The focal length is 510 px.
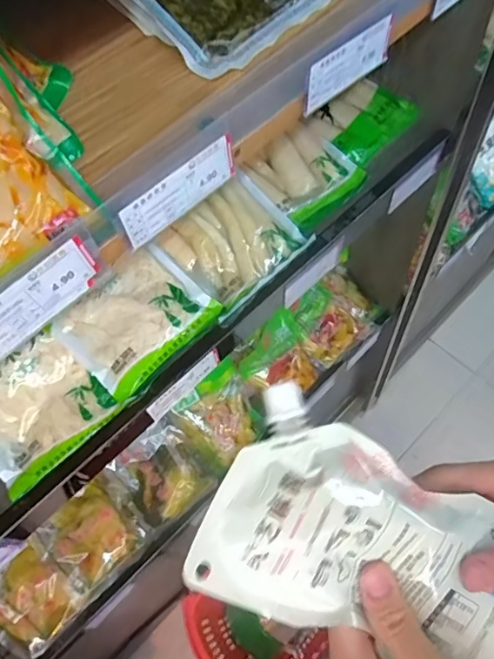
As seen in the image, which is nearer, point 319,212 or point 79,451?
point 79,451

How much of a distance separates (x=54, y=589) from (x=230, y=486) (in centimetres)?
78.6

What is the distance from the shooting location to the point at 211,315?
0.56m

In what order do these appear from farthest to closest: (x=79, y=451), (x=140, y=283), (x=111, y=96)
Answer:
1. (x=140, y=283)
2. (x=79, y=451)
3. (x=111, y=96)

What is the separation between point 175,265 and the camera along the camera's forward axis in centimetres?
56.5

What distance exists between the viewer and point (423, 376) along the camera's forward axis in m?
1.68

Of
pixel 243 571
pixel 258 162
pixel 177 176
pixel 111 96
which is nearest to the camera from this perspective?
pixel 243 571

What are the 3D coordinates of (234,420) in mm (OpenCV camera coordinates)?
(-20, 173, 934)

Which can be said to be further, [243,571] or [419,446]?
[419,446]

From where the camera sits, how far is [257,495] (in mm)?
253

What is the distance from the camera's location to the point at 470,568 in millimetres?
249

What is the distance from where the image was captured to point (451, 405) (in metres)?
1.68

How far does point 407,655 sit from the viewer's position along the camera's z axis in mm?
233

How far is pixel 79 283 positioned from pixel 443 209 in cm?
78.1

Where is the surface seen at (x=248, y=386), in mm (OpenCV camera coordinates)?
(6, 111, 955)

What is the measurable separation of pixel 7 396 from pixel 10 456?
0.06m

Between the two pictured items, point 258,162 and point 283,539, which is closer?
point 283,539

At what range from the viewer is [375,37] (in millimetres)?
404

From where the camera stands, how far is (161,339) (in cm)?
53.5

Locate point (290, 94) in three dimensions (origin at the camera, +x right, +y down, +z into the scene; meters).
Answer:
(0.033, -0.168, 0.374)

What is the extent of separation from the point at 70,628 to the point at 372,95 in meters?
0.97

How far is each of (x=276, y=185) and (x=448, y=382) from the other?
4.207ft

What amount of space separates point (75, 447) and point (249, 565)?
312mm
